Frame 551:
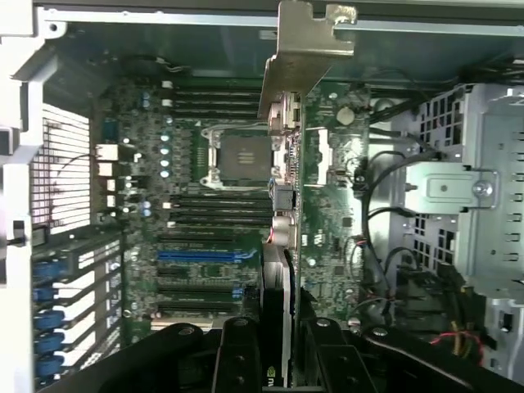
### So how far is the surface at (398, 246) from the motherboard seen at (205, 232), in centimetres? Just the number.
23.7

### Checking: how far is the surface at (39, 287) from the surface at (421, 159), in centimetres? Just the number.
35.6

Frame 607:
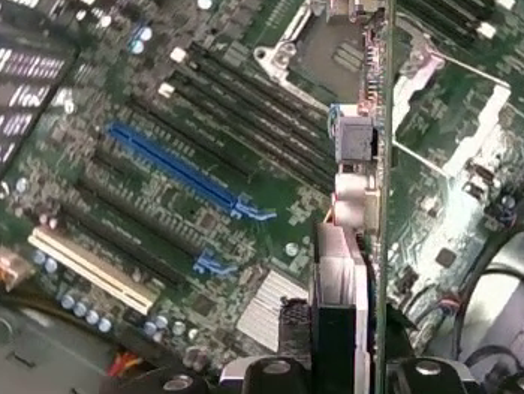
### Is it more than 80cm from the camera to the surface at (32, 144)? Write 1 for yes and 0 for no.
0

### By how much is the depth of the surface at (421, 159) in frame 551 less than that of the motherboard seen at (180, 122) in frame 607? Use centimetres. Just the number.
6.1

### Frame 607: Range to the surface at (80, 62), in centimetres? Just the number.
37.3

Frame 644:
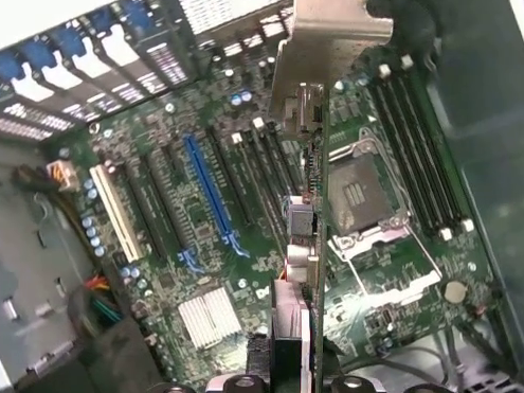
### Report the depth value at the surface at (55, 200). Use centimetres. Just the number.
35.3

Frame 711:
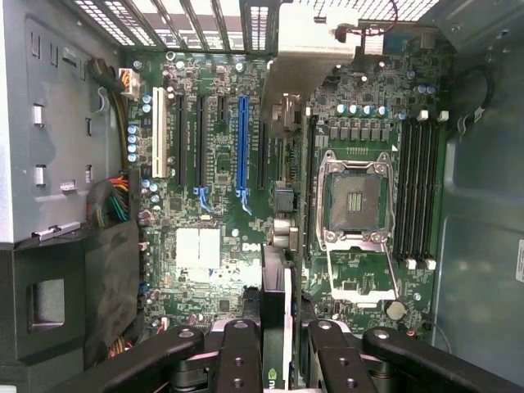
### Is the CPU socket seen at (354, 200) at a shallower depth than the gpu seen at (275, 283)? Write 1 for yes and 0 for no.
0

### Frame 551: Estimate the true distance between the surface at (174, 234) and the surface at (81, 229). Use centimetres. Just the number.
9.8

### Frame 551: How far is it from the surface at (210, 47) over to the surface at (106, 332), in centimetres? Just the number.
30.9

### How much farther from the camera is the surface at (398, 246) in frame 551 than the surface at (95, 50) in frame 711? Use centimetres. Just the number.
12.8

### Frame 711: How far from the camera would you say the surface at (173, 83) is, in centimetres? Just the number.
31.8

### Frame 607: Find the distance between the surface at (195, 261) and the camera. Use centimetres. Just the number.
38.3

